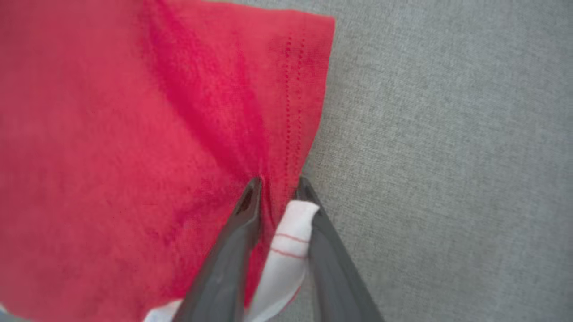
For this image, is the spot at pixel (519, 140) less than 5cm away from the camera? Write 1 for yes and 0 for no.
=> 0
Estimate the distance between the camera and the garment at (134, 134).
=> approximately 9.6cm
Does the gap between the lens and the spot at pixel (94, 43) exceed 4cm? Write 1 for yes and 0 for no.
=> 1
Range to the spot at pixel (82, 201)?
=> approximately 9.4cm
I want to know how far the garment at (134, 134) is from the spot at pixel (519, 140).
=> approximately 17.4cm
Work out how far the spot at pixel (171, 96) is from the camera's viewpoint.
=> approximately 9.8cm
camera to the spot at pixel (319, 138) distance pls
=> approximately 9.9cm
If I drew a straight line from the spot at pixel (123, 12) to the spot at pixel (491, 161), how long would it be?
=> approximately 18.3cm
